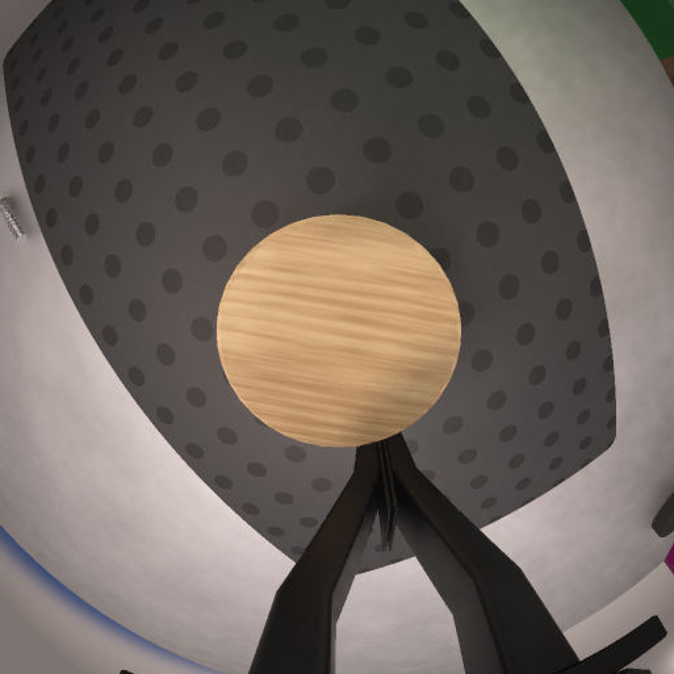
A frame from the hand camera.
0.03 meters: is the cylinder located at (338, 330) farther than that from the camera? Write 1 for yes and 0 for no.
1
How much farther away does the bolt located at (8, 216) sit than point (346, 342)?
0.025 meters
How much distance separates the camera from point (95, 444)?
0.138 meters
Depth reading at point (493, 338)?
0.113 meters
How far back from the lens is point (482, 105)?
0.084 meters
